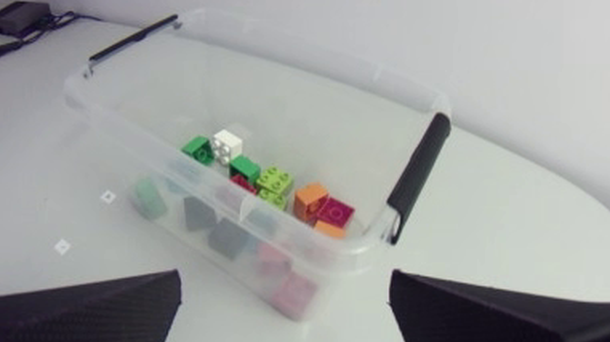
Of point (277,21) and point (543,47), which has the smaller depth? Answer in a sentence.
Point (543,47) is in front.

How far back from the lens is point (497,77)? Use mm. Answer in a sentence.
Point (497,77) sits about 486 millimetres away.

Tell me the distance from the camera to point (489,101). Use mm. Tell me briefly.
Depth: 516 millimetres.

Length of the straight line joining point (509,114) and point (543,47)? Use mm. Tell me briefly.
Roughly 127 millimetres in a straight line.

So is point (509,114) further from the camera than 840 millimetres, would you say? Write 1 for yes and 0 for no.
0

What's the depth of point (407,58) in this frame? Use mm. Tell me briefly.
Approximately 536 millimetres.

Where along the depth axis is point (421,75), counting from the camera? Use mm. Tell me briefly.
Approximately 543 millimetres.

